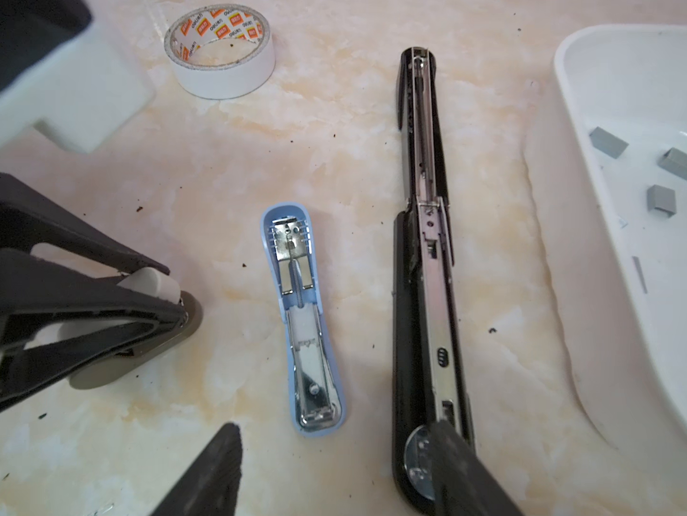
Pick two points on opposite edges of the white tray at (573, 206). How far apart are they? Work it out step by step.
Actual size ≈ 23.8 cm
Opposite edges: (659, 25), (659, 473)
Size in the image = 473 − 25 = 448 px
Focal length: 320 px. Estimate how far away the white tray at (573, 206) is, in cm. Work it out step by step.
Distance from the camera = focal length × actual size ÷ size in the image = 320 × 23.8 ÷ 448 = 17.0 cm
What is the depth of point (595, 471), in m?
0.155
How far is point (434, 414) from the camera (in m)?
0.139
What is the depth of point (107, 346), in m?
0.144
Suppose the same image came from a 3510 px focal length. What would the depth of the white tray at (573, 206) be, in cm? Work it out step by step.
Distance from the camera = focal length × actual size ÷ size in the image = 3510 × 23.8 ÷ 448 = 186.5 cm
